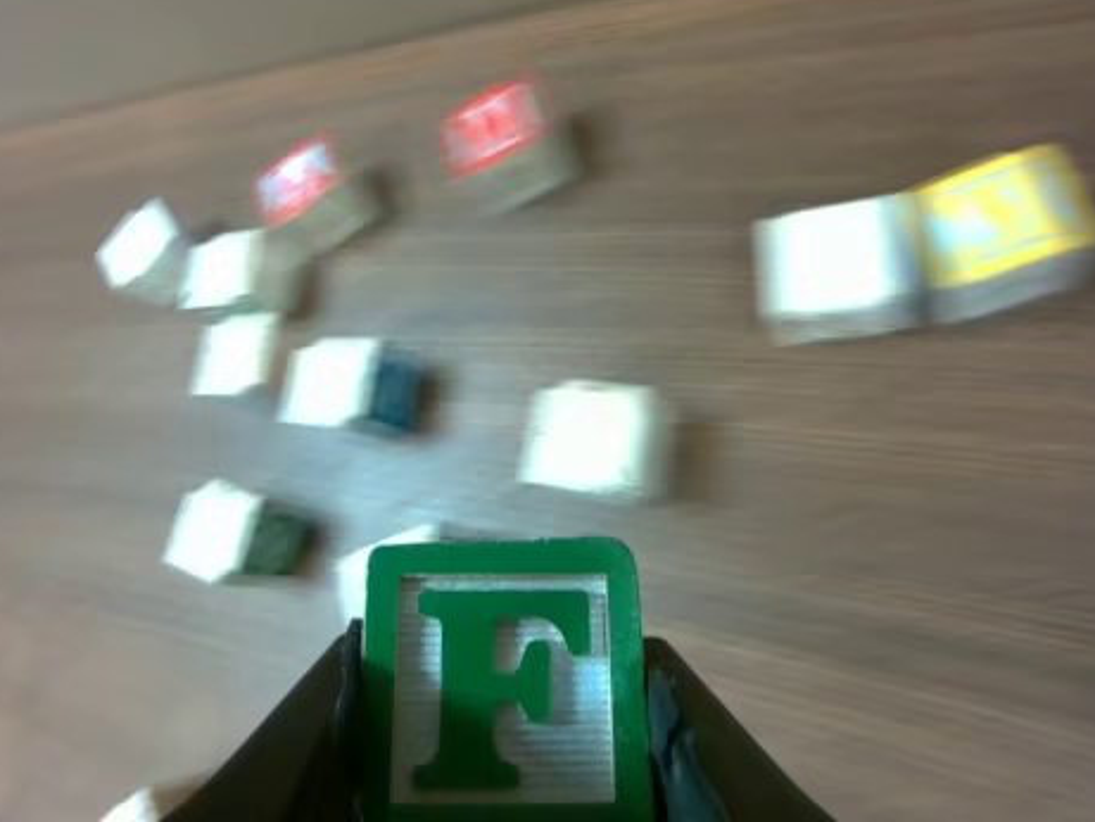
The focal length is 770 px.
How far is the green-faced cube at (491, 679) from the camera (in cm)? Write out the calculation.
True size ≈ 3.0 cm
Edges: (366, 679), (642, 679)
Size in the image = 642 − 366 = 276 px
Distance = focal length × true size / size in the image = 770 × 3.0 / 276 = 8.4 cm
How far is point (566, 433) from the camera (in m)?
0.24
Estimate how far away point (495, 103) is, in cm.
28.0
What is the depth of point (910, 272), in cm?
20.7
